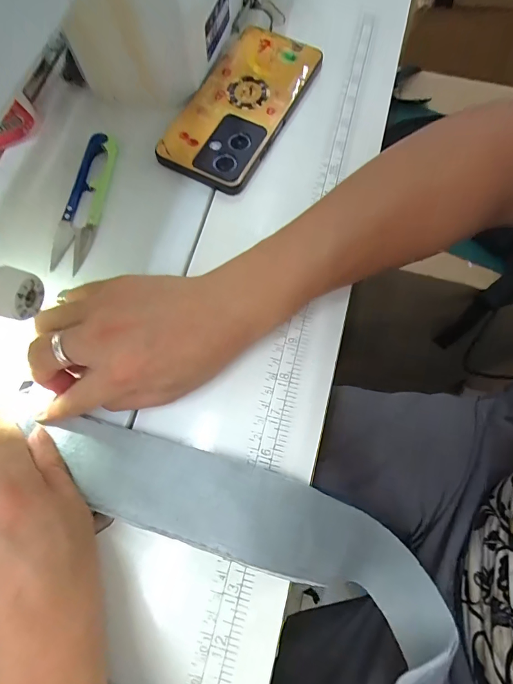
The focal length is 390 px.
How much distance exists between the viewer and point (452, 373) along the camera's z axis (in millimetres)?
747

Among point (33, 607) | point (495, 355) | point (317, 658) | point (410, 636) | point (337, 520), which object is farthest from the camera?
point (495, 355)

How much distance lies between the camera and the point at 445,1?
0.692 metres

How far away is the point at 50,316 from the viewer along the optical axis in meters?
0.223

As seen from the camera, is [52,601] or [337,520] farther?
[337,520]

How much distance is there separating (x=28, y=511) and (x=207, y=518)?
0.090 metres

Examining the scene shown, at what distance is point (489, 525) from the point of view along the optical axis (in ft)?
1.057

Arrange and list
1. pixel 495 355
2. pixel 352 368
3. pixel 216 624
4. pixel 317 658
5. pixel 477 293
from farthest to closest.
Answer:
pixel 352 368, pixel 495 355, pixel 477 293, pixel 317 658, pixel 216 624

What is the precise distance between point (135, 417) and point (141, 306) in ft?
0.259

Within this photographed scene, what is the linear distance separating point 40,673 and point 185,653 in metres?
0.081

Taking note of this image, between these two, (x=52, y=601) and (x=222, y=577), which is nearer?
(x=52, y=601)

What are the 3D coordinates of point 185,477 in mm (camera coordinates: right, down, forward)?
(-42, 80, 228)

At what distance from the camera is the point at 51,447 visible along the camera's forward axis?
0.773ft

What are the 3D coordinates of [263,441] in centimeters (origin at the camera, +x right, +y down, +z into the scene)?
(0.5, 6.4, 24.8)

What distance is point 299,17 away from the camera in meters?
0.349

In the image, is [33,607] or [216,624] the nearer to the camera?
[33,607]

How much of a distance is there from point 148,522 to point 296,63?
362mm

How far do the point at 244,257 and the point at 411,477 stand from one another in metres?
0.292

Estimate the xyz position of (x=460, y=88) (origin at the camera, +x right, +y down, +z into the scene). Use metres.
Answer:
(0.361, -0.449, 0.683)

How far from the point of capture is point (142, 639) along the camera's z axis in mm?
214

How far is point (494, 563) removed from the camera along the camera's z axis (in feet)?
0.975

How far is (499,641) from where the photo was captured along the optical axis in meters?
0.281

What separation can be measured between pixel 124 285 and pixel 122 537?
0.150 metres
